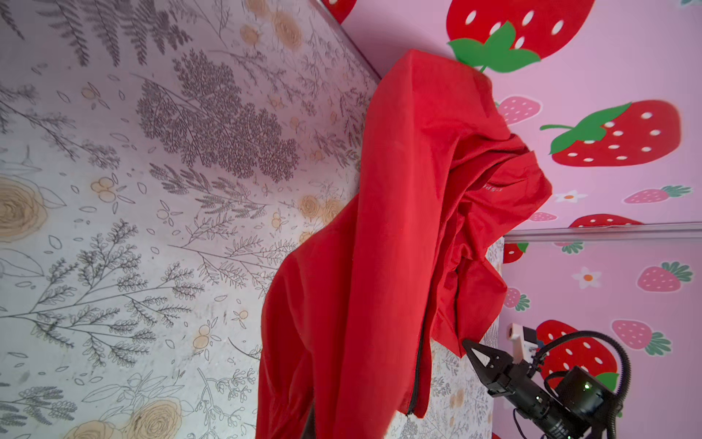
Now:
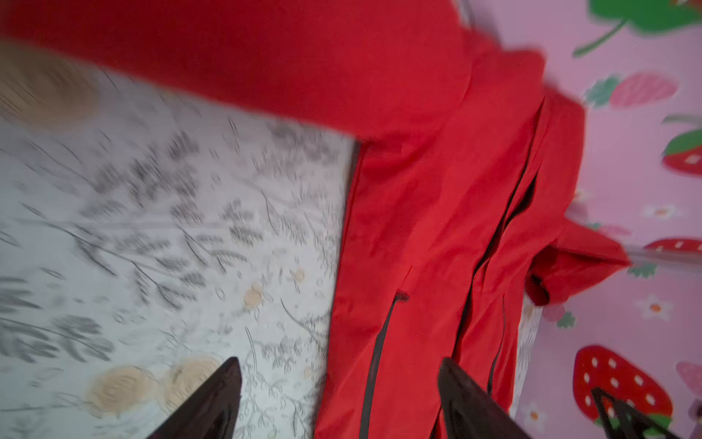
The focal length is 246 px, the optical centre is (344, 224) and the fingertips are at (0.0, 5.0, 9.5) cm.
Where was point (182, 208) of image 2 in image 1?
[127, 279]
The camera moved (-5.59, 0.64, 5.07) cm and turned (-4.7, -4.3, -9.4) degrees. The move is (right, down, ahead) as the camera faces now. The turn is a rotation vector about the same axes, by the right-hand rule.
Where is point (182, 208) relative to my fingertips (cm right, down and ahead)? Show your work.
Match in image 1: (127, 279)
Lens distortion: small
With the camera's turn undone = (127, 279) rotated by (4.7, 4.3, 9.4) degrees = (156, 224)
Disparity in x = 156 − 182 = -26 px
Pixels from centre = 156 − 344 = -188 px
Depth = (focal length × move right − pixels from centre × move ahead) / disparity = (246 × (-5.59) − (-188) × 5.07) / (-26) = (-1375.14 − (-953.16)) / (-26) = -421.98 / (-26) = 16.2 cm
Right of the camera = (x − centre x) × depth / focal length = (182 − 344) × 16.2 / 246 = -10.7 cm
Down from the camera = (y − centre y) × depth / focal length = (208 − 224) × 16.2 / 246 = -1.1 cm
From the fingertips = (right, down, depth) − fingertips = (-10.7, -1.1, 16.2) − (0.0, 5.0, 9.5) = (-10.7, -6.1, 6.7) cm
Would the fingertips close on that exact spot? no
